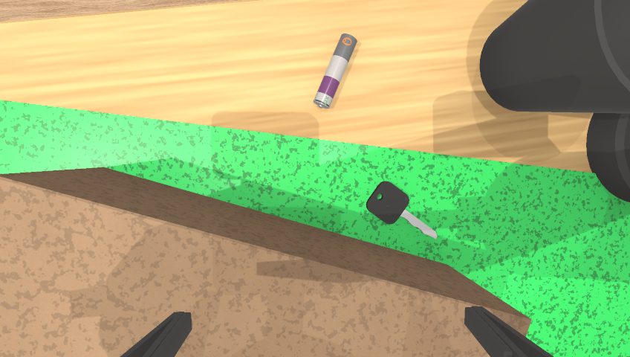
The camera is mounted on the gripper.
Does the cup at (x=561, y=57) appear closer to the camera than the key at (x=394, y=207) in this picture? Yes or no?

yes

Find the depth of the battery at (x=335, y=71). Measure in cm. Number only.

18.7

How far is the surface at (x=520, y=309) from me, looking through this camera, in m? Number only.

0.222

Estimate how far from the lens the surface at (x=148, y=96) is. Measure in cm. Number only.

18.7

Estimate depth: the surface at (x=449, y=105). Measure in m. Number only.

0.207

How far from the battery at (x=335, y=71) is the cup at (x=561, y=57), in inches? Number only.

4.3

